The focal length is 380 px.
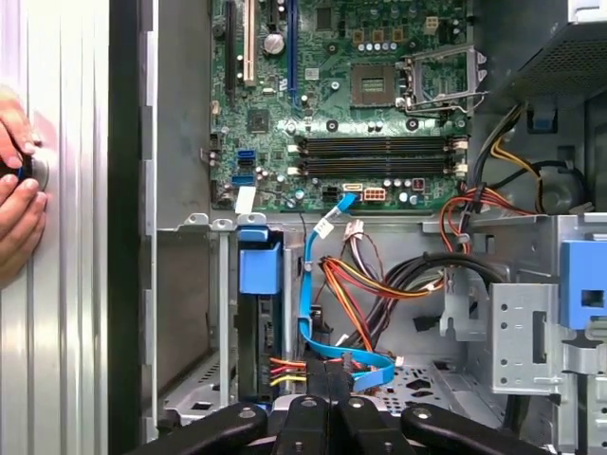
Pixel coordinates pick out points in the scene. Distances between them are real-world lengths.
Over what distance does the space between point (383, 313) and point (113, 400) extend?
0.202m

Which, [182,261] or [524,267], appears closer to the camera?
[524,267]

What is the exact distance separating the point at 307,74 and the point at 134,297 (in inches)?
10.25

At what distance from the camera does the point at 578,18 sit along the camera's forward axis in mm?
203

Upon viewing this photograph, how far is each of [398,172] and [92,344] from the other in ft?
1.211

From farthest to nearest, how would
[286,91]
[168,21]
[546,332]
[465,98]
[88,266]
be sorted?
[88,266] > [286,91] > [465,98] > [168,21] > [546,332]

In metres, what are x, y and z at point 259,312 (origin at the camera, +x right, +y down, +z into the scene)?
(-0.027, 0.048, 0.227)

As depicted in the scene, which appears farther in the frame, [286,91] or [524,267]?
[286,91]

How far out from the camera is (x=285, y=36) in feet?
1.188

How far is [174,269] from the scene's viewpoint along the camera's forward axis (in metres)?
0.298

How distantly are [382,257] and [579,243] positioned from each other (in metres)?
0.185

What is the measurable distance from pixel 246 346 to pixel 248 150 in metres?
0.204

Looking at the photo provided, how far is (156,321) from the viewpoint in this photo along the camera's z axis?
0.220 meters

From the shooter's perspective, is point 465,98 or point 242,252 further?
point 465,98

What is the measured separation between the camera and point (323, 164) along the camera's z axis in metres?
0.351

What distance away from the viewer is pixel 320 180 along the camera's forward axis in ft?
1.173

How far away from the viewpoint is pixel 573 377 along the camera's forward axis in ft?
0.657

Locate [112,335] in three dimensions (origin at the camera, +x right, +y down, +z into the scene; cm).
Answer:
(-11.0, 5.9, 21.5)

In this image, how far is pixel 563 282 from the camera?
196 millimetres

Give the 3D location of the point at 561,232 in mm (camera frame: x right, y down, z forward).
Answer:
(138, 0, 199)

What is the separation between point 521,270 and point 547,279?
31 mm

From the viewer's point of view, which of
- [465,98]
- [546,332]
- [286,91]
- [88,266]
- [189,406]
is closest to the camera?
[546,332]

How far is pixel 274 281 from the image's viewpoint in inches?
8.77
